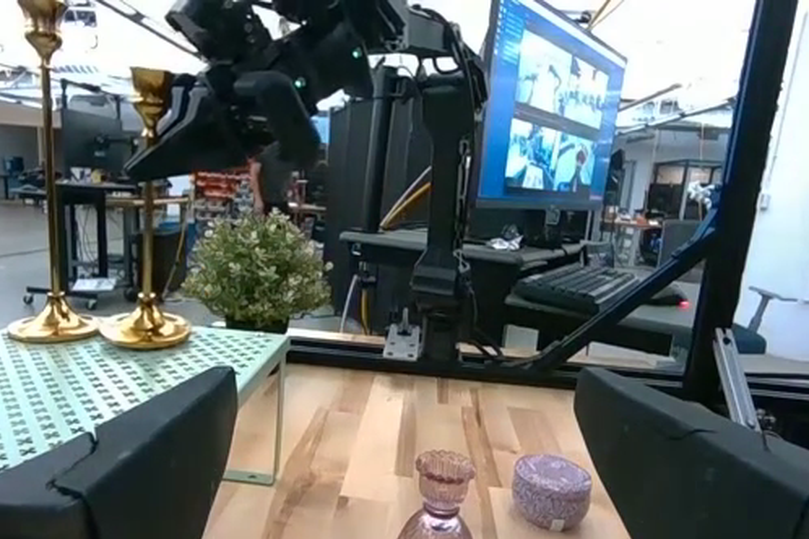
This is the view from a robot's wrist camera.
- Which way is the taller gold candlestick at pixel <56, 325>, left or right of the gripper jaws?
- Left!
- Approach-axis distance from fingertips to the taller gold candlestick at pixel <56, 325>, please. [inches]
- Looks like 8.4 in.
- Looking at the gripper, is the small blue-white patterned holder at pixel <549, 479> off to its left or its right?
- Right, I think.
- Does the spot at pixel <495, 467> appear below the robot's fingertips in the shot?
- Yes.
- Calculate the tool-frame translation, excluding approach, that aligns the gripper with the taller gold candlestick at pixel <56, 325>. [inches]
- Aligning the claw with the taller gold candlestick at pixel <56, 325> in the gripper frame takes 8.2 in to the left and 3.0 in down.
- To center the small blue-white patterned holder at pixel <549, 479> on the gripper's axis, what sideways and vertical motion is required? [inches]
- It's 5.4 in to the right and 8.7 in down in the gripper's frame.
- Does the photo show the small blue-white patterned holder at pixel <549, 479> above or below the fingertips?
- The small blue-white patterned holder at pixel <549, 479> appears below the fingertips in the photo.
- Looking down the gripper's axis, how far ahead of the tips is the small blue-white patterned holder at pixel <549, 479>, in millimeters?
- It's 244 mm.
